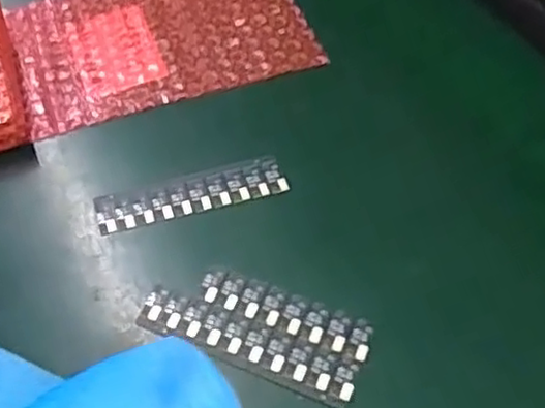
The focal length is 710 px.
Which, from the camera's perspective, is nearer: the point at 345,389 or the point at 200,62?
the point at 345,389

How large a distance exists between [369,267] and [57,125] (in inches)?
7.38

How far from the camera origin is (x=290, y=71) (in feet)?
1.41

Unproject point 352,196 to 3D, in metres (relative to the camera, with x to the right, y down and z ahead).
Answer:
(0.037, -0.003, 0.386)

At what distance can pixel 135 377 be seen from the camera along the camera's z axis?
0.23 m

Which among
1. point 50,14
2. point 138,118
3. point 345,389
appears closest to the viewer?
point 345,389

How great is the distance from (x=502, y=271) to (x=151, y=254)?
169mm

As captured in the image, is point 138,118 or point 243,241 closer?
point 243,241

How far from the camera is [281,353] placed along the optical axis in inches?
12.94

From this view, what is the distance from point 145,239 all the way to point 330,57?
157 mm

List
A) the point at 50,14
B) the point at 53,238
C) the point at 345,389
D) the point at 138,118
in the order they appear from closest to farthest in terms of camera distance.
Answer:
the point at 345,389, the point at 53,238, the point at 138,118, the point at 50,14

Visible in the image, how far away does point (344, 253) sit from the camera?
1.234 feet

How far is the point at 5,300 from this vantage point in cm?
33.7

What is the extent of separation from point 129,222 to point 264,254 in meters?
0.07

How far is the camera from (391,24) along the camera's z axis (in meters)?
0.44

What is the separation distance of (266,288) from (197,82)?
0.14 meters

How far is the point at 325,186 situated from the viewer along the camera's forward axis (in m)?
0.39

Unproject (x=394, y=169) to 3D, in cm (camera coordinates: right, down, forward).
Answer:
(5.9, -1.7, 39.6)

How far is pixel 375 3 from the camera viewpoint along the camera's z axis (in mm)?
451

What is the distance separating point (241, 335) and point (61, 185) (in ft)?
0.43

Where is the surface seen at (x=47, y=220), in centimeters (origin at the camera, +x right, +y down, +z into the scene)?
(-11.8, 0.8, 36.4)

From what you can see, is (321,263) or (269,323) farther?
(321,263)

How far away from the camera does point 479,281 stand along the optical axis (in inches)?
15.08
